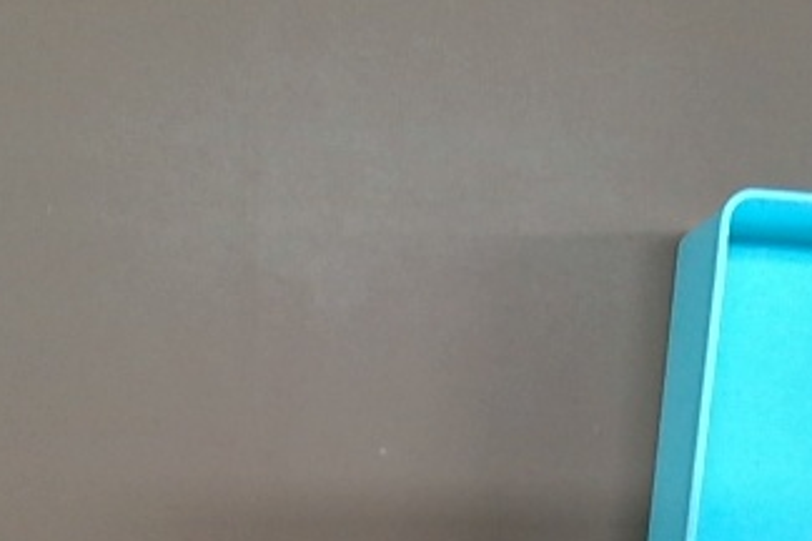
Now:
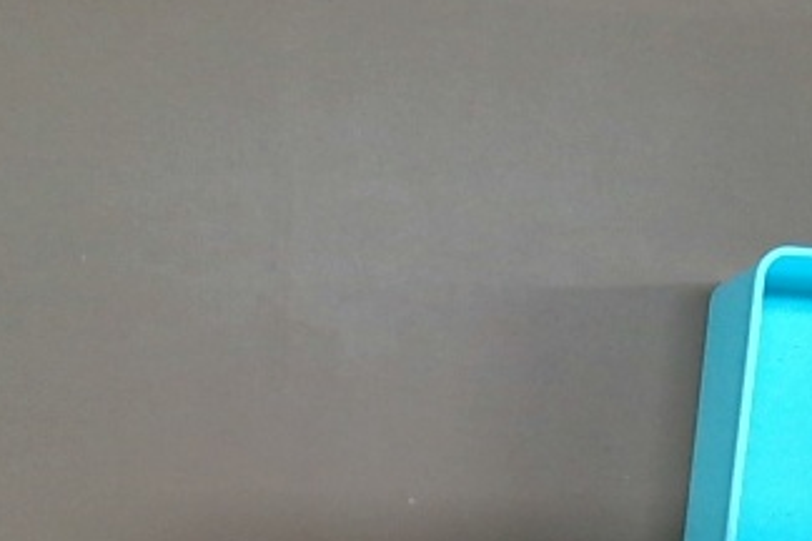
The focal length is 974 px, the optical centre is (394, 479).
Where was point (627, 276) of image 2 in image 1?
[596, 225]
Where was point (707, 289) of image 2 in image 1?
[675, 237]
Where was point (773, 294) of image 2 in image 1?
[739, 241]
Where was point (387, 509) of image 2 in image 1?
[358, 461]
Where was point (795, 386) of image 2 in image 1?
[763, 335]
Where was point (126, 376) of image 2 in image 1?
[94, 329]
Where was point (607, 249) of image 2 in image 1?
[576, 197]
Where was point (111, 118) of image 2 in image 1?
[74, 66]
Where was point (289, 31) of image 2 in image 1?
out of view
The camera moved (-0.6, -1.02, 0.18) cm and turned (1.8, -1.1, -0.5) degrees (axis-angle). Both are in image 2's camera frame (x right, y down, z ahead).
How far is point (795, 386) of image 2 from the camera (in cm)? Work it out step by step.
In image 1: (763, 335)
Lens distortion: small
With the camera's turn undone = (763, 335) rotated by (-1.8, 1.1, 0.5) degrees = (784, 368)
Parallax in y = 368 - 386 = -18 px
Pixels from centre = 368 - 479 = -111 px
Depth = (focal length · move down - pixels from centre · move ahead) / parallax = (974 · (-1.02) - (-111) · 0.18) / (-18) = (-993.48 - (-19.98)) / (-18) = -973.5 / (-18) = 54.1 cm
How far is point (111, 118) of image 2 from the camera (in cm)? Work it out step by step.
In image 1: (74, 66)
Lens distortion: small
With the camera's turn undone = (74, 66) rotated by (-1.8, 1.1, 0.5) degrees = (102, 101)
Parallax in y = 101 - 118 = -17 px
Pixels from centre = 101 - 479 = -378 px
Depth = (focal length · move down - pixels from centre · move ahead) / parallax = (974 · (-1.02) - (-378) · 0.18) / (-17) = (-993.48 - (-68.04)) / (-17) = -925.44 / (-17) = 54.4 cm
